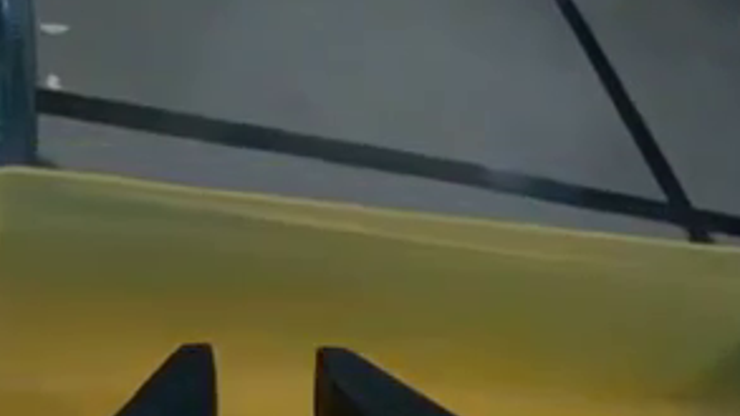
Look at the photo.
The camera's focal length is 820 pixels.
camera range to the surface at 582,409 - 10 inches
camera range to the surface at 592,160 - 80 inches
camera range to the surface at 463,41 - 86 inches
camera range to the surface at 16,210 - 7 inches
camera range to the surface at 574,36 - 96 inches
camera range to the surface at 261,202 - 8 inches
